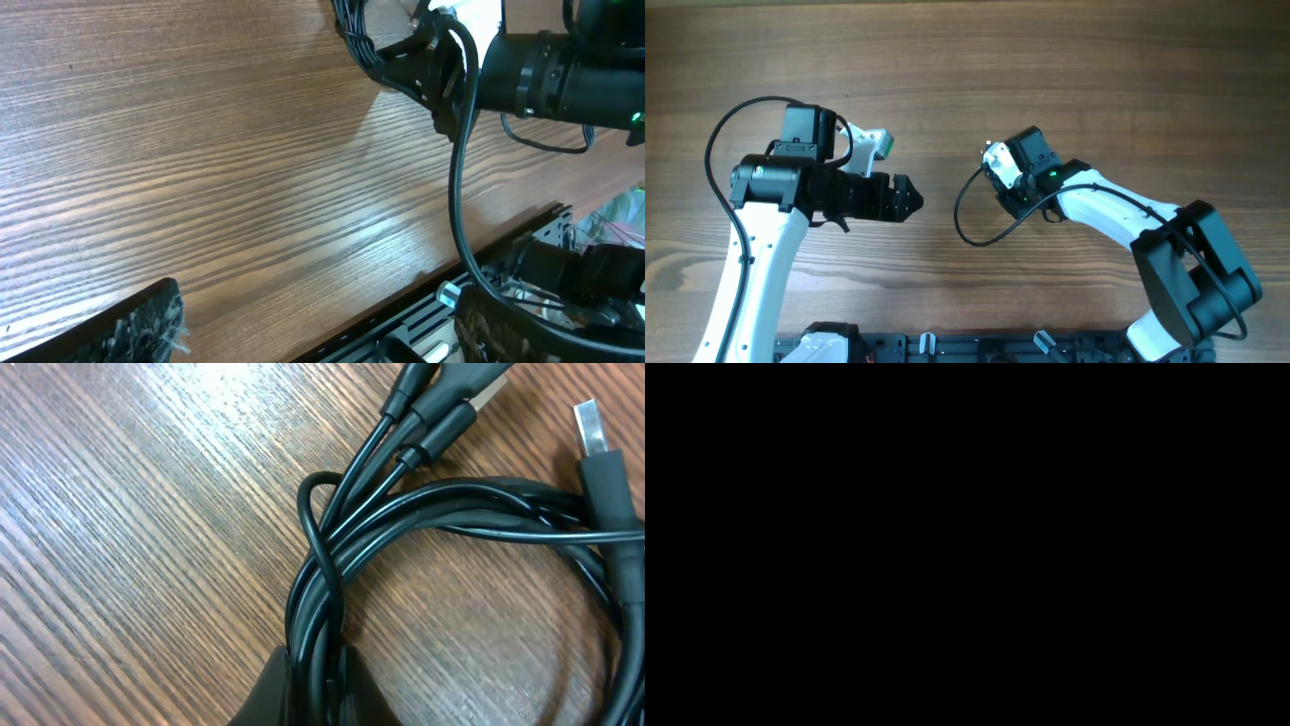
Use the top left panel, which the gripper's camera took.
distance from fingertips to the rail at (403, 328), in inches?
12.9 in

